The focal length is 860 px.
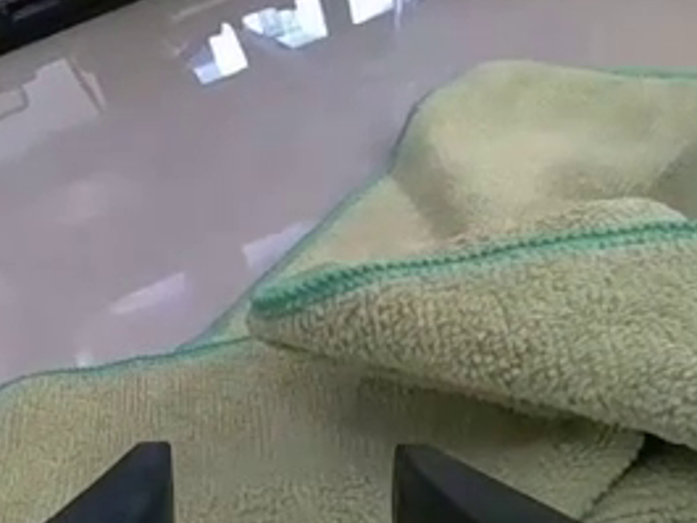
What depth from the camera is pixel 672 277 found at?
0.17 metres

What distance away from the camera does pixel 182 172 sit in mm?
366

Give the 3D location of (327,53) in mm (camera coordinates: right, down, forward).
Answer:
(-13, -101, 434)

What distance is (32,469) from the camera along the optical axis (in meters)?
0.21

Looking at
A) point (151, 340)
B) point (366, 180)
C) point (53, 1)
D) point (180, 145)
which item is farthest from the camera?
point (53, 1)

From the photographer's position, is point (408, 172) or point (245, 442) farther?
point (408, 172)

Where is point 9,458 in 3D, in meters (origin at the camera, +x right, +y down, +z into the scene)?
(-0.090, 0.052, 0.213)

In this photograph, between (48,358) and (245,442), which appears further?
(48,358)

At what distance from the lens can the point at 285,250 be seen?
11.87 inches

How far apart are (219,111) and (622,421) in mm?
290

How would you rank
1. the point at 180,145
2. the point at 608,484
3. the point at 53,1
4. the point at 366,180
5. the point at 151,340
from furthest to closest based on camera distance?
the point at 53,1 > the point at 180,145 > the point at 366,180 > the point at 151,340 > the point at 608,484

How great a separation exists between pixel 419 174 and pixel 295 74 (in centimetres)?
14.2

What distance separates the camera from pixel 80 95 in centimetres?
47.1

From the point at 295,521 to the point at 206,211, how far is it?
0.17m

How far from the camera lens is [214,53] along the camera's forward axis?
471mm

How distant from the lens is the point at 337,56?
427mm

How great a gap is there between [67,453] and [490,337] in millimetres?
117

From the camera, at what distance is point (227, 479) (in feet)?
0.65

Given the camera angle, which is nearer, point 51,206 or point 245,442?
point 245,442

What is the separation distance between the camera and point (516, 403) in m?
0.17

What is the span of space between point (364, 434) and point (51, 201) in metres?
0.23

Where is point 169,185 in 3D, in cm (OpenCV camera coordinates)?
(-7.6, -3.2, 35.9)

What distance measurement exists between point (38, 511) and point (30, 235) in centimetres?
17.6
